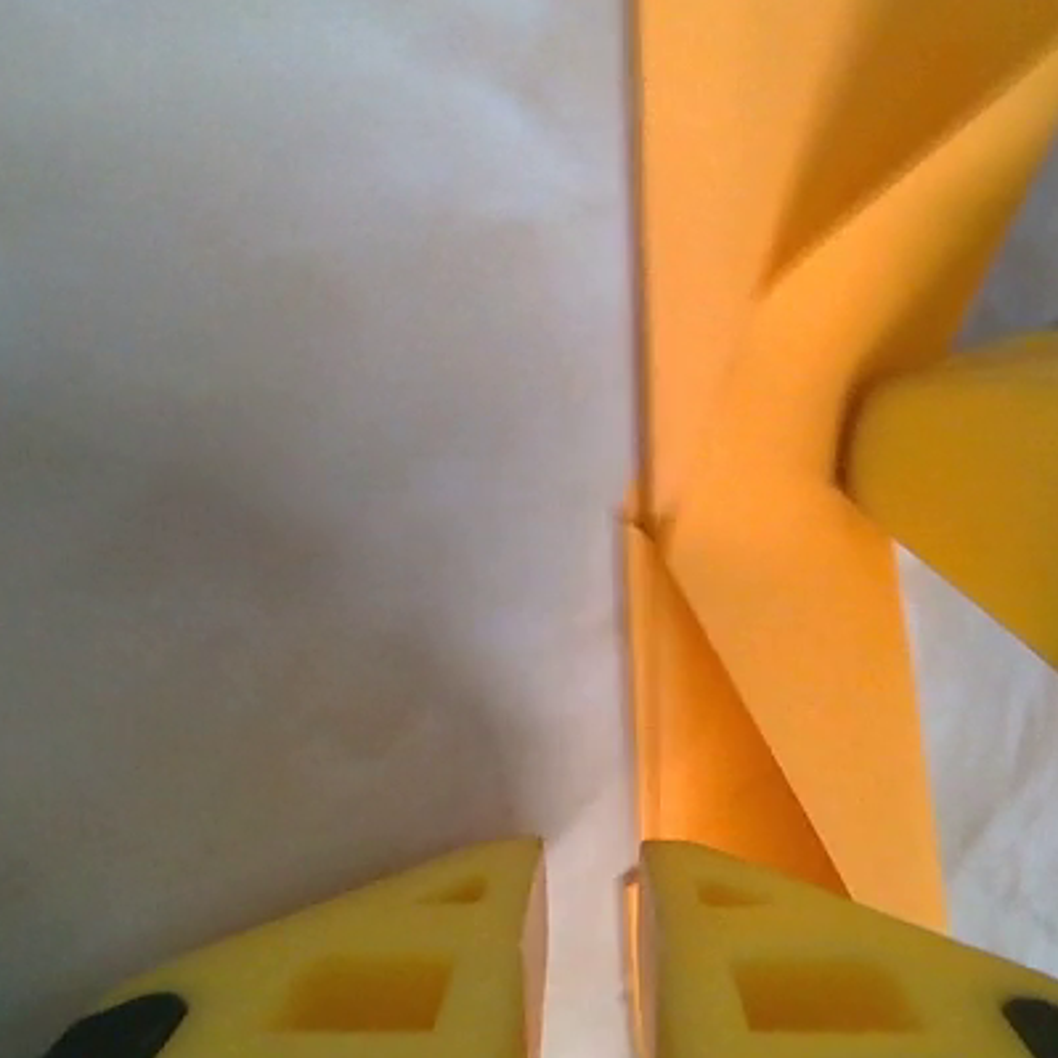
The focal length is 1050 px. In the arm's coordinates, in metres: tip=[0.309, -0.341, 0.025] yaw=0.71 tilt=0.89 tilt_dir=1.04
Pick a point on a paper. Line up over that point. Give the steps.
Paper: at (857, 78)
Spot straight below the gripper: (526, 858)
Error right in the image ≈ 0.045 m
Error up in the image ≈ 0.076 m
Image right, in the arm's axes = (cos(yaw), sin(yaw)) = (cos(0.71), sin(0.71)) = (0.758, 0.652)
Image up, in the arm's axes = (-sin(yaw), cos(yaw)) = (-0.652, 0.758)
Move = error right × image right + error up × image up = 0.045 × (0.758, 0.652) + 0.076 × (-0.652, 0.758) = (-0.015, 0.087) m
New position = tip + move = (0.309, -0.341) + (-0.015, 0.087) = (0.294, -0.254) m
Distance to move = √((-0.015)² + 0.087²) = 0.088 m
Already lined up (within 0.02 m)? 0.088 ≥ 0.02, so no
